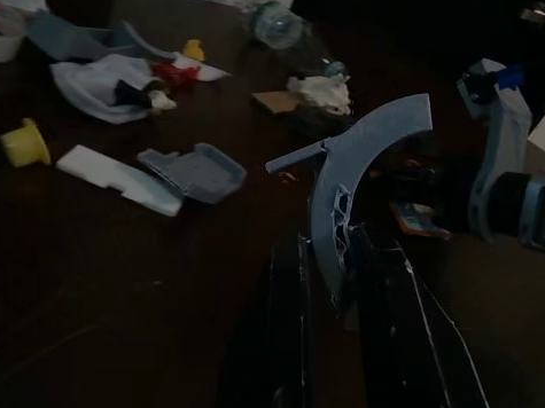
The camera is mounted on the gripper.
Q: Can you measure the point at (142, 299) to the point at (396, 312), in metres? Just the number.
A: 0.219
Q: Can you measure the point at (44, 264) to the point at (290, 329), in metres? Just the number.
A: 0.234
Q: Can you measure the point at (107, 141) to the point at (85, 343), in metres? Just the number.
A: 0.179
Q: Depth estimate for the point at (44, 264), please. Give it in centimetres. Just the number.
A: 26.7
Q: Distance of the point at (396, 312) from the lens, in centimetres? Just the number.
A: 7.5
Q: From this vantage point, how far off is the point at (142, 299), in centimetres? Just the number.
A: 27.0
